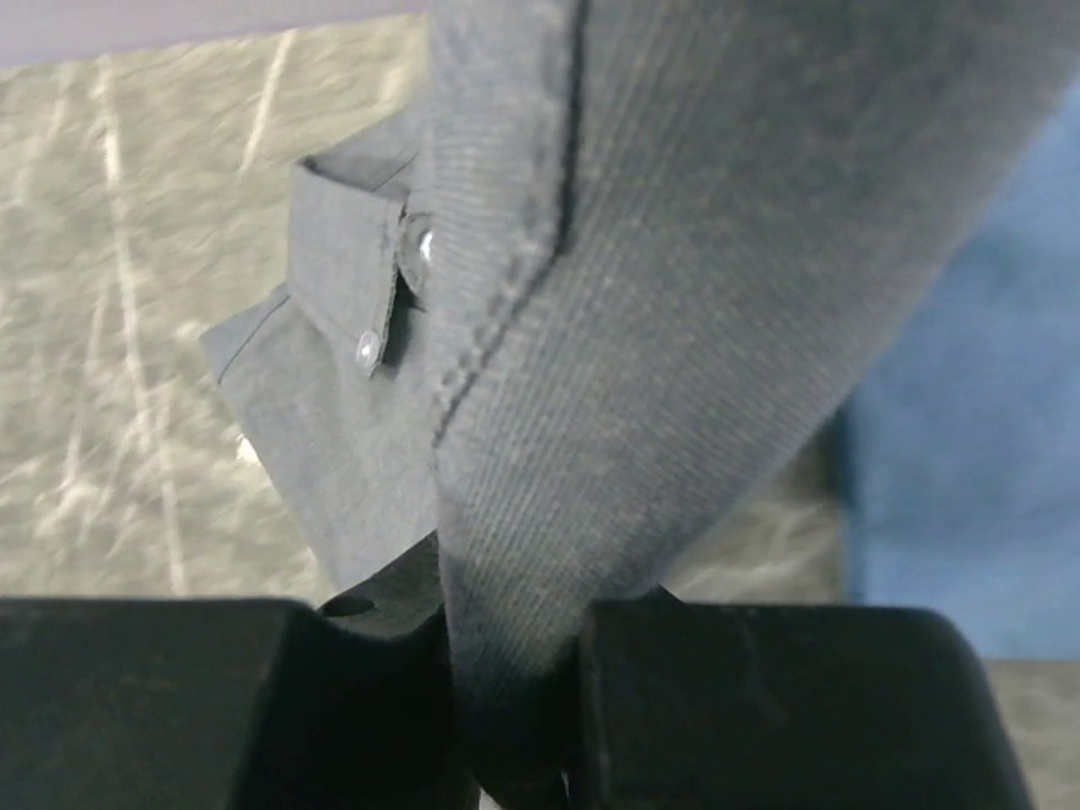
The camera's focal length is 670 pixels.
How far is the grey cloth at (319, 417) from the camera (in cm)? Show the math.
Actual size ≈ 16.0 cm
Edge pixels: (318, 156), (320, 559)
Size in the image = sqrt((320 - 318)^2 + (559 - 156)^2) = 403 px
Depth = focal length * actual size / size in the image = 670 * 16.0 / 403 = 26.6 cm
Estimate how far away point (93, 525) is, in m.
0.282
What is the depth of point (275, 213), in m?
0.273
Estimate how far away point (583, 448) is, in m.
0.062
